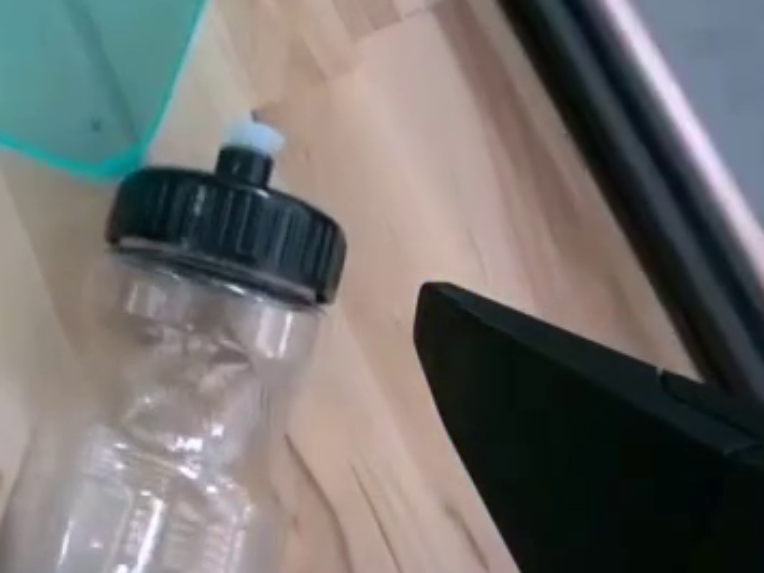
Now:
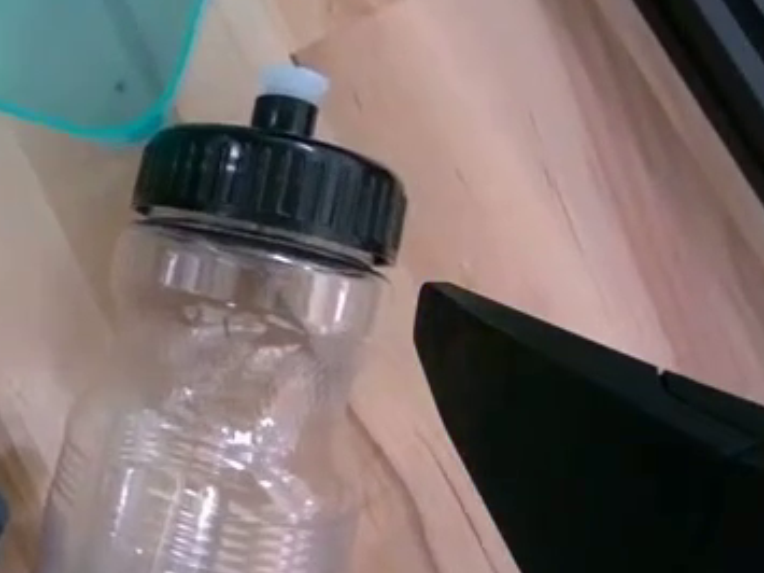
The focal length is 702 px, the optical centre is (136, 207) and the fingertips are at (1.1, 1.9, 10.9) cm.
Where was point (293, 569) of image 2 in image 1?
[231, 566]
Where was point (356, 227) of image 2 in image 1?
[302, 266]
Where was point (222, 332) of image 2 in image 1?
[180, 355]
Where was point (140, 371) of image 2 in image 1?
[101, 388]
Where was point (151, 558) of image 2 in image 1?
[106, 554]
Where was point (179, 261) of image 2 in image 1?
[144, 289]
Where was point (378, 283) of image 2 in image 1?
[318, 316]
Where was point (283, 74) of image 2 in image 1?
[244, 128]
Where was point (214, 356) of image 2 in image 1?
[170, 376]
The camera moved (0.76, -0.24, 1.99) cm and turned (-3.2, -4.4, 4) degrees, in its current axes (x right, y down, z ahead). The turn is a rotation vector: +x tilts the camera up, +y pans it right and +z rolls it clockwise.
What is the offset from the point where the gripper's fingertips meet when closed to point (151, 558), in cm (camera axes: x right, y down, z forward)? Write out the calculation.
Match in image 1: (106, 554)
Lens distortion: small
With the camera's turn undone = (106, 554) rotated by (3.2, 4.4, -4) degrees = (182, 506)
Disparity in y = 506 - 558 = -52 px
Pixels from centre = 506 - 207 = 299 px
Depth = (focal length × move down - pixels from centre × move ahead) / disparity = (702 × (-0.24) - 299 × 1.99) / (-52) = (-168.48 - 595.01) / (-52) = -763.49 / (-52) = 14.7 cm
Right of the camera = (x - centre x) × depth / focal length = (151 - 136) × 14.7 / 702 = 0.3 cm
Down from the camera = (y - centre y) × depth / focal length = (558 - 207) × 14.7 / 702 = 7.3 cm
From the fingertips = (right, down, depth) - fingertips = (0.3, 7.3, 14.7) - (1.1, 1.9, 10.9) = (-0.8, 5.4, 3.8) cm
Between the fingers? no
